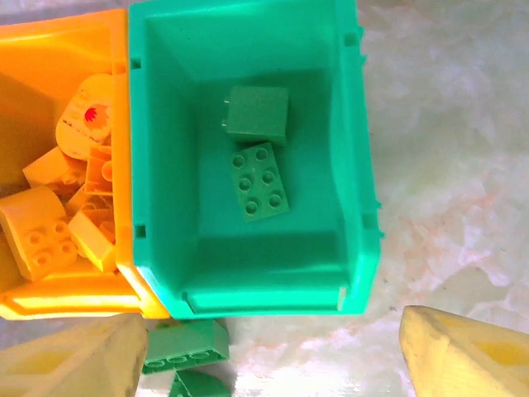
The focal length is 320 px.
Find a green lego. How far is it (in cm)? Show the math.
Position in the image: (261, 196)
Edges: (248, 148), (267, 217)
Size in the image = sqrt((267 - 248)**2 + (217 - 148)**2) = 72 px
Physical size ~ 4.8 cm
Depth = focal length * physical size / size in the image = 320 * 4.8 / 72 = 21.3 cm
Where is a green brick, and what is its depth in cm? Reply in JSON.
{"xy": [193, 343], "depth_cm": 20.3}
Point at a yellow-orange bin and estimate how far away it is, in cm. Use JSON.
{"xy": [46, 55], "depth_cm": 19.9}
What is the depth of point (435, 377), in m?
0.076
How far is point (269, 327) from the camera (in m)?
0.230
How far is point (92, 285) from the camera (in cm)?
20.6
